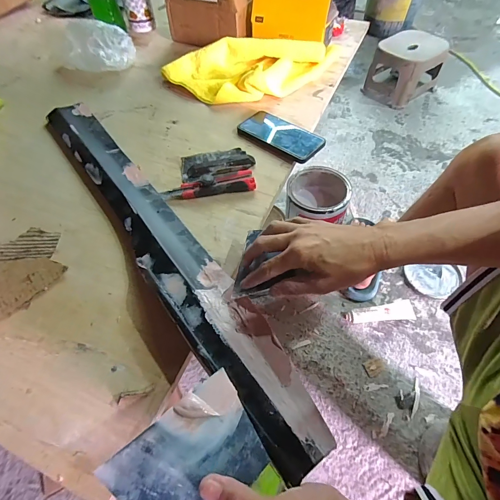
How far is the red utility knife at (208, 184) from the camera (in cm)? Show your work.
Edge pixels: (161, 193), (255, 181)
True size across the line of sight ~ 16.0 cm
Size in the image = sqrt((255 - 161)**2 + (193 - 181)**2) = 95 px
Focal length ~ 310 px
Distance from the camera = focal length * true size / size in the image = 310 * 16.0 / 95 = 52.2 cm
